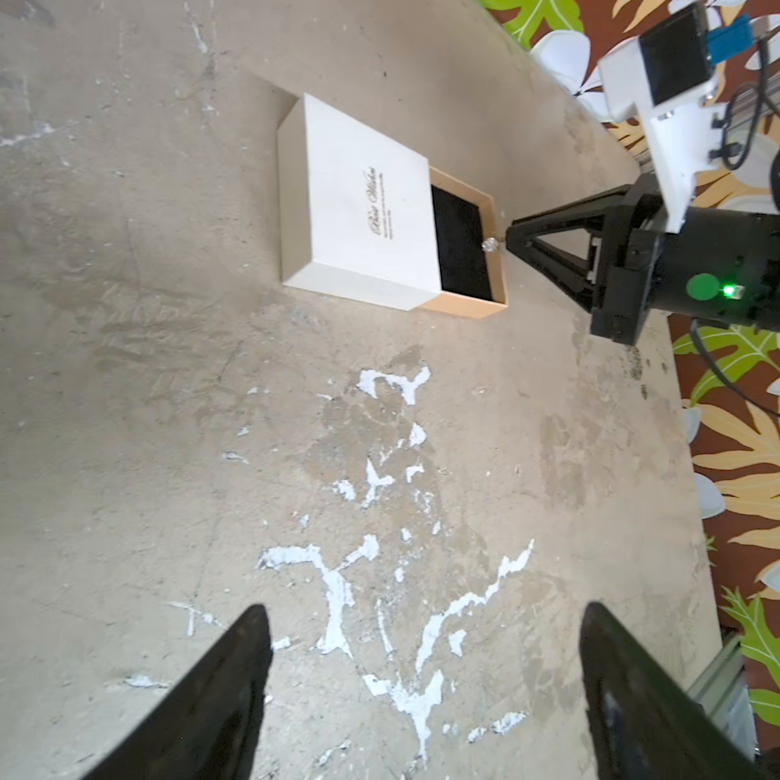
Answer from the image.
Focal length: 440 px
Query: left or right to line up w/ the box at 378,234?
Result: left
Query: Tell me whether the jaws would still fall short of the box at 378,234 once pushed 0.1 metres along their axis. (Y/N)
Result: Y
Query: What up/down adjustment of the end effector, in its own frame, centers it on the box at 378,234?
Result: up 0.046 metres
